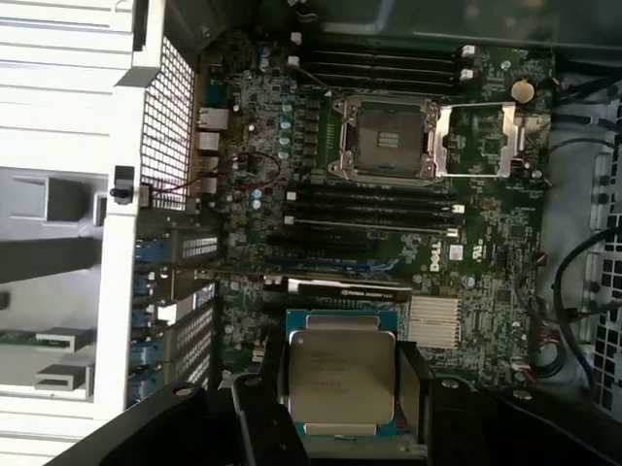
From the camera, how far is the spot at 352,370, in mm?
155 millimetres
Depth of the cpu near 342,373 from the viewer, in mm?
155 millimetres
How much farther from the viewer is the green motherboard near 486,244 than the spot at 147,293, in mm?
110 millimetres
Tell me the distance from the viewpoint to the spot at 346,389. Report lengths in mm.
155 millimetres
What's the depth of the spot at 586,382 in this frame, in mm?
345 millimetres
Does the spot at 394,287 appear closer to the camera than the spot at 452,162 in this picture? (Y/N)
Y
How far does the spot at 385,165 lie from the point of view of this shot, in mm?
339 millimetres
